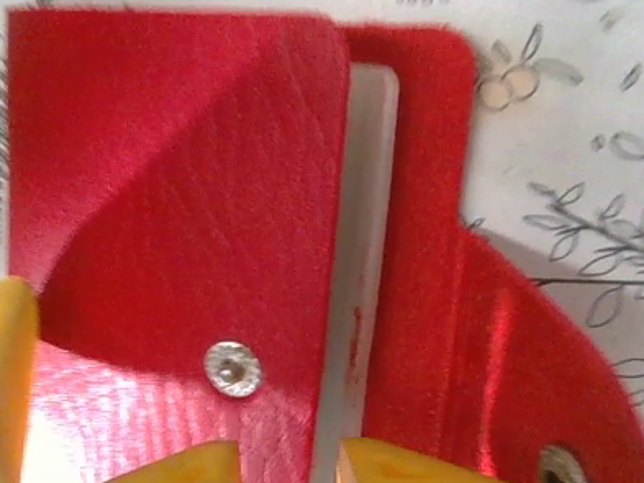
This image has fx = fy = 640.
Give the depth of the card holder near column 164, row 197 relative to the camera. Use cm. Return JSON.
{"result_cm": 10.6}

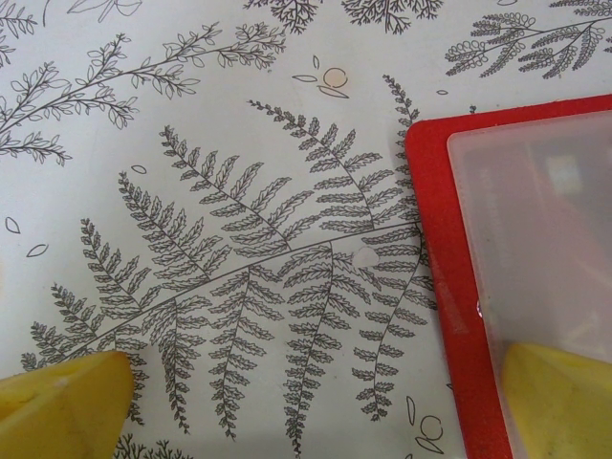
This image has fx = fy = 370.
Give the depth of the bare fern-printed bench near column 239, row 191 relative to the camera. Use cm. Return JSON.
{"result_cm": 11.2}

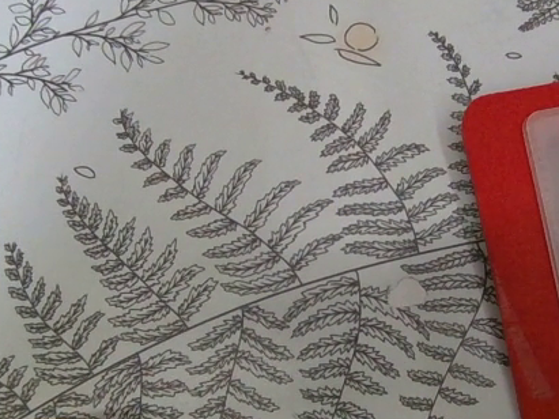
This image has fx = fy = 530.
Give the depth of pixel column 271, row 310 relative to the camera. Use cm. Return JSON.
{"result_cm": 10.7}

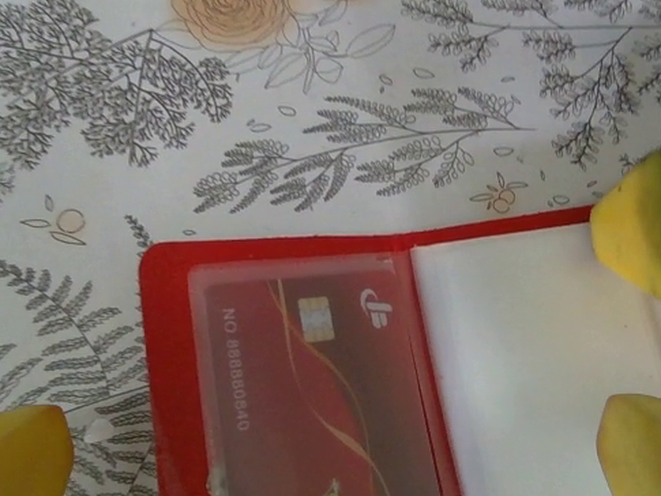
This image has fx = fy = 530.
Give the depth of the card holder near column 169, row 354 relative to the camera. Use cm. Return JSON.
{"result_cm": 11.7}

